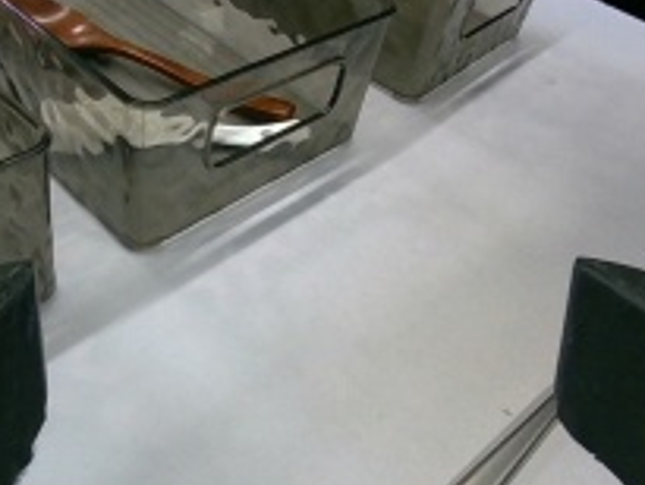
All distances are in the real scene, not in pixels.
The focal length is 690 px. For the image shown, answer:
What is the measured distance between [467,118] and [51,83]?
0.805ft

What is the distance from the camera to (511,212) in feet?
1.183

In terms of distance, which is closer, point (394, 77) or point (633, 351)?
point (633, 351)

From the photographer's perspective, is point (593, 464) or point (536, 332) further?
point (536, 332)

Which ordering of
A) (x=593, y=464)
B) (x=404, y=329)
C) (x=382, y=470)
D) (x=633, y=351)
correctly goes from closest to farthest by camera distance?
1. (x=633, y=351)
2. (x=382, y=470)
3. (x=593, y=464)
4. (x=404, y=329)

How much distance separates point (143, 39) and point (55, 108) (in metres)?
0.147

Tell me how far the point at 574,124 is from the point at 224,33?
0.220 meters

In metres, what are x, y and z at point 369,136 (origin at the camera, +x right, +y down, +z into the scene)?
(0.025, -0.058, 0.382)

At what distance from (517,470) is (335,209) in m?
0.141

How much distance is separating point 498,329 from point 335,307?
71 millimetres

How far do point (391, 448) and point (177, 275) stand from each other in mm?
110

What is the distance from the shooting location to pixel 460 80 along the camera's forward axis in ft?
1.457

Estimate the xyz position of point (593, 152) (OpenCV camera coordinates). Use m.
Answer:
(0.156, -0.052, 0.417)

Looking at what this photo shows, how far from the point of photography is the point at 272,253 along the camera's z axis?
0.995ft

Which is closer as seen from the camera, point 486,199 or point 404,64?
point 486,199

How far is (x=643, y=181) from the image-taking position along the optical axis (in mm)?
406

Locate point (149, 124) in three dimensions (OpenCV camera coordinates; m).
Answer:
(-0.062, -0.042, 0.239)

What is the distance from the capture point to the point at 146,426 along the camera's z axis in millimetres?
232

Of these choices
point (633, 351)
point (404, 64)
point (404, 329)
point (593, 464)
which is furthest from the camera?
point (404, 64)

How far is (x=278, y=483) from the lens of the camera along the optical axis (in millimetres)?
229

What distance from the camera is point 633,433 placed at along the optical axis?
0.087 meters

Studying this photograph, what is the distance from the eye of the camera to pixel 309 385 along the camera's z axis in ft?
0.851

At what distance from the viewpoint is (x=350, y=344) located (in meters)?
0.278
